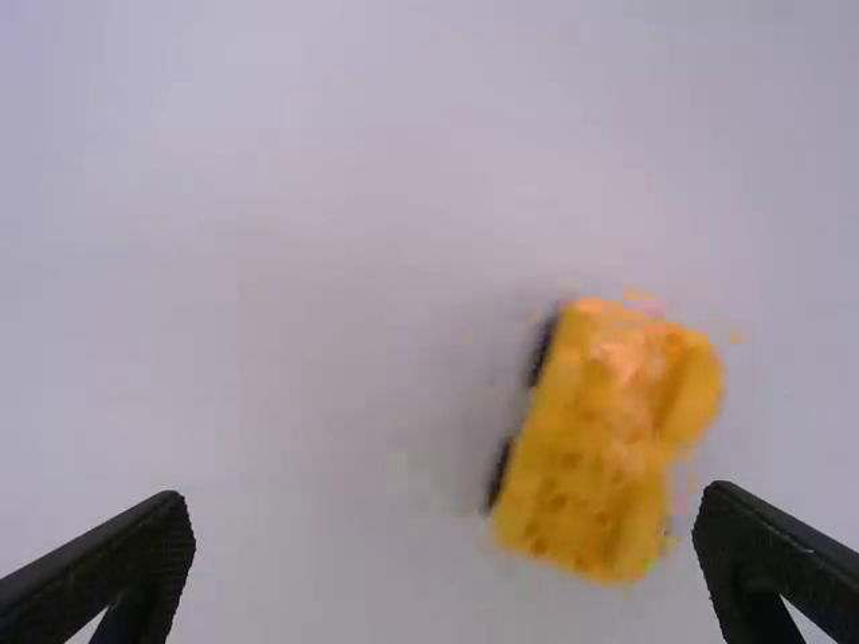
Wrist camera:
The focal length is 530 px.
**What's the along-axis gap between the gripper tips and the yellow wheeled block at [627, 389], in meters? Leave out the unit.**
0.080

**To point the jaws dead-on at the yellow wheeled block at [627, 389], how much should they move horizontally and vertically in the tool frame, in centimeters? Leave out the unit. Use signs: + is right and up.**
(6.3, -2.5)

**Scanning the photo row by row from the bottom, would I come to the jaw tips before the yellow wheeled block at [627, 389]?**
yes

